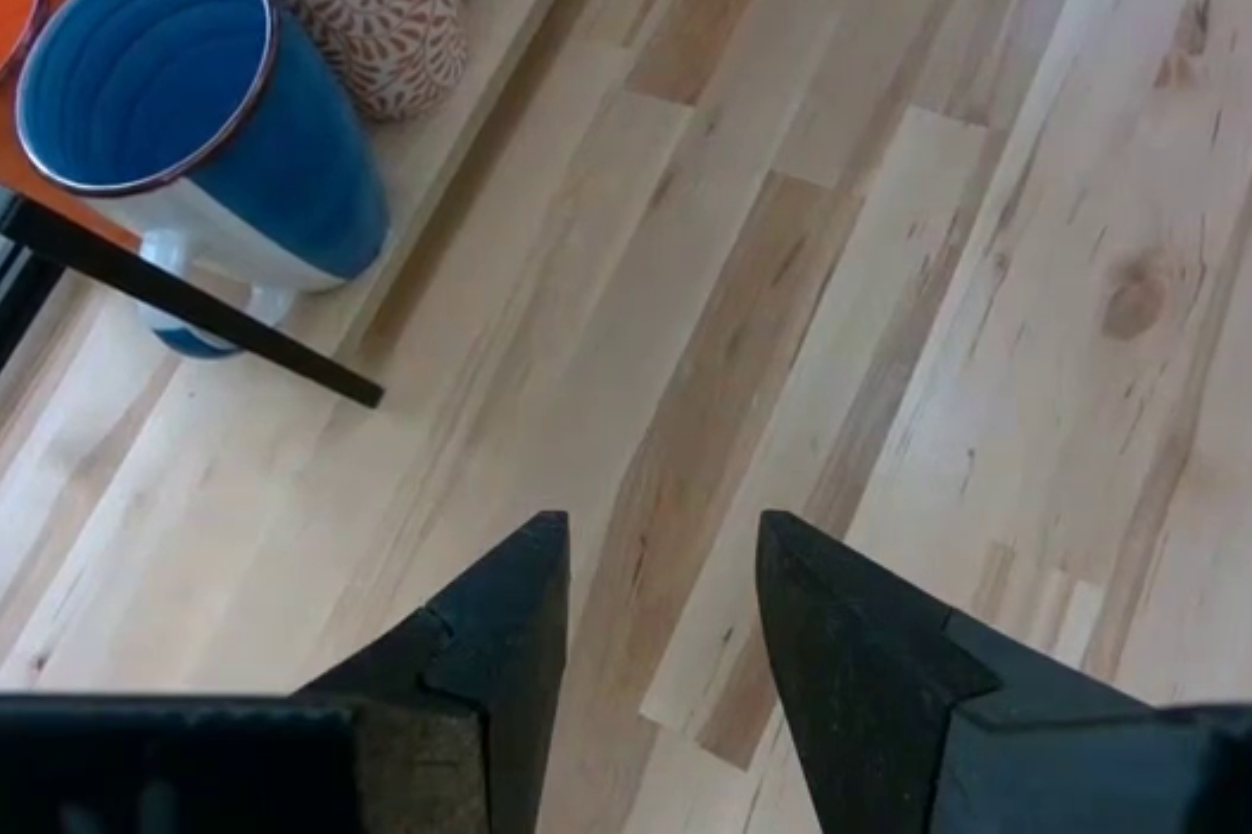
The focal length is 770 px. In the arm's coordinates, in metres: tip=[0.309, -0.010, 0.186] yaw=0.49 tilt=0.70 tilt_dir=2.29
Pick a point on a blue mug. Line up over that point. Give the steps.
Blue mug: at (188, 124)
Going straight down, the gripper lands at: (730, 627)
Offset right in the picture ≈ -0.172 m
Offset up in the picture ≈ 0.162 m
Picture right, in the arm's axes = (cos(yaw), sin(yaw)) = (cos(0.49), sin(0.49)) = (0.882, 0.471)
Picture up, in the arm's axes = (-sin(yaw), cos(yaw)) = (-0.471, 0.882)
Move = offset right * picture right + offset up * picture up = -0.172 * (0.882, 0.471) + 0.162 * (-0.471, 0.882) = (-0.228, 0.062) m
Goal = tip + move = (0.309, -0.010) + (-0.228, 0.062) = (0.081, 0.052) m
Length of the move = sqrt((-0.228)^2 + 0.062^2) = 0.236 m
Lined up already (within 0.02 m)? 0.236 >= 0.02, so no
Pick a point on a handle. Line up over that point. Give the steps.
Handle: at (162, 243)
Going straight down, the gripper lands at: (730, 627)
Offset right in the picture ≈ -0.161 m
Offset up in the picture ≈ 0.108 m
Picture right, in the arm's axes = (cos(yaw), sin(yaw)) = (cos(0.49), sin(0.49)) = (0.882, 0.471)
Picture up, in the arm's axes = (-sin(yaw), cos(yaw)) = (-0.471, 0.882)
Move = offset right * picture right + offset up * picture up = -0.161 * (0.882, 0.471) + 0.108 * (-0.471, 0.882) = (-0.193, 0.019) m
Goal = tip + move = (0.309, -0.010) + (-0.193, 0.019) = (0.116, 0.009) m
Length of the move = sqrt((-0.193)^2 + 0.019^2) = 0.194 m
Lined up already (within 0.02 m)? 0.194 >= 0.02, so no
